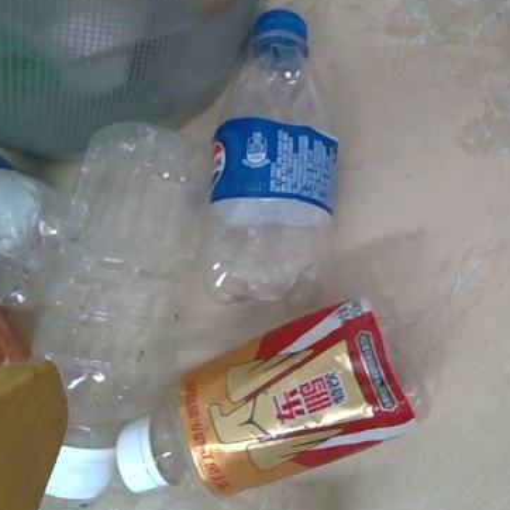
The arm's lateral step to align the jaws with the blue-labelled bottle @ column 274, row 144 is 32 millimetres to the left.
Ignoring sideways offset, the blue-labelled bottle @ column 274, row 144 is ahead of the fingertips along the gripper's pointing direction by 177 millimetres.
